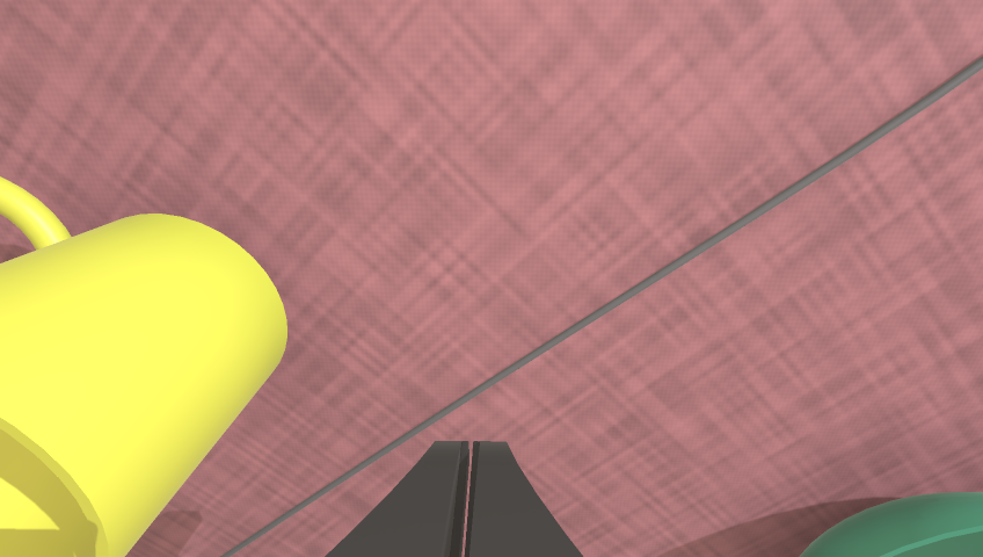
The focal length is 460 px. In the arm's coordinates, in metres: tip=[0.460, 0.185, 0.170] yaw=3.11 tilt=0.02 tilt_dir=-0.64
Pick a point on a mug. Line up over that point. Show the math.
Mug: at (119, 371)
Where the gripper would land: (490, 269)
Gap right in the image ≈ -0.089 m
Gap up in the image ≈ 0.001 m
Image right, in the arm's axes = (cos(yaw), sin(yaw)) = (cos(3.11), sin(3.11)) = (-1.000, 0.032)
Image up, in the arm's axes = (-sin(yaw), cos(yaw)) = (-0.032, -1.000)
Move = gap right × image right + gap up × image up = -0.089 × (-1.000, 0.032) + 0.001 × (-0.032, -1.000) = (0.089, -0.004) m
Target = tip + move = (0.460, 0.185) + (0.089, -0.004) = (0.549, 0.181) m
Length of the move = √(0.089² + (-0.004)²) = 0.089 m
Lined up already (within 0.02 m)? 0.089 ≥ 0.02, so no
